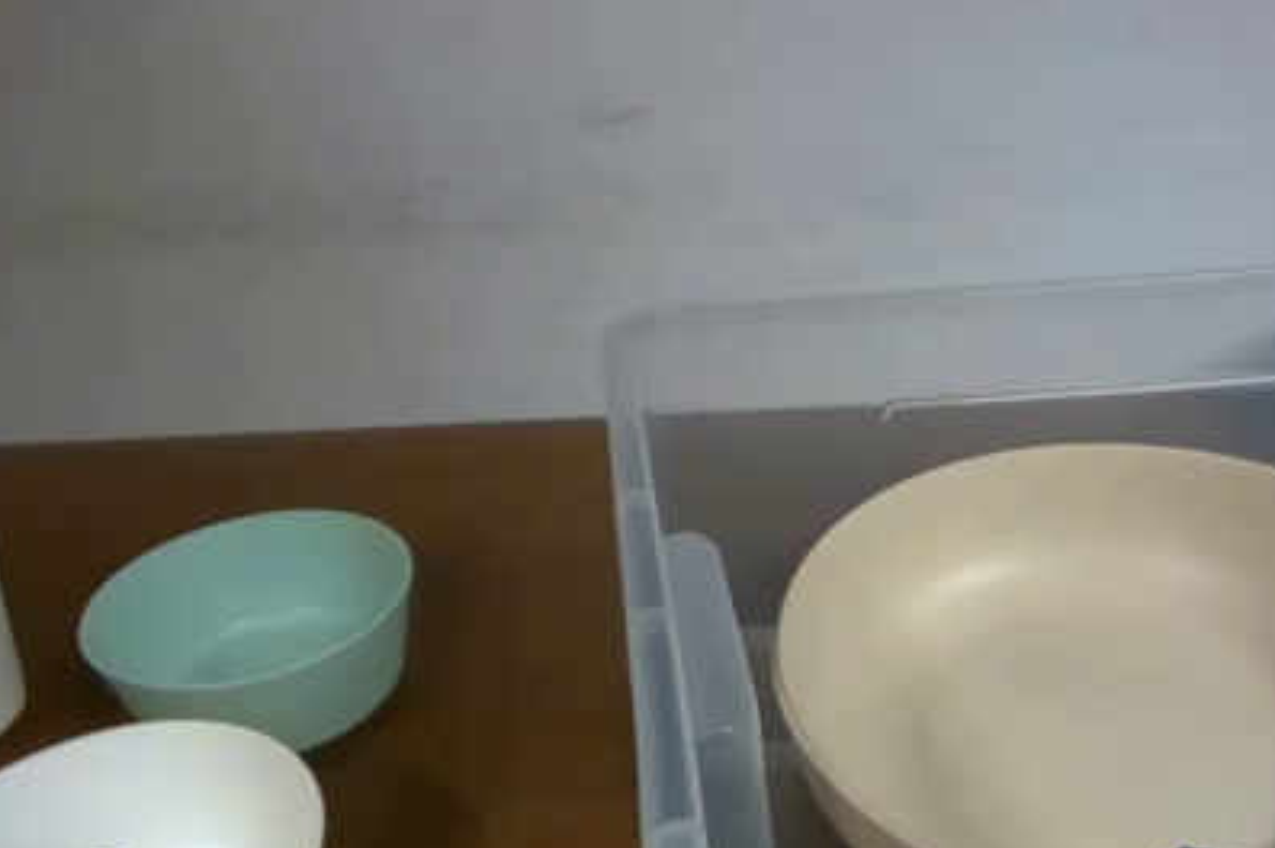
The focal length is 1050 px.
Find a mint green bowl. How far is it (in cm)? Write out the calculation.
Pixel: (245, 627)
Endpoints: (101, 588), (404, 647)
Apparent span = sqrt((404 - 101)**2 + (647 - 588)**2) = 309 px
Physical span ~ 11.7 cm
Depth = focal length * physical span / apparent span = 1050 * 11.7 / 309 = 39.8 cm
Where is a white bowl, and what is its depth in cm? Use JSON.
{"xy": [1138, 653], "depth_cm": 35.3}
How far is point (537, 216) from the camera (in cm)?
57.8
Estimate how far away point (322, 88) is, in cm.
54.8
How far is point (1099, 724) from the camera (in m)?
0.332
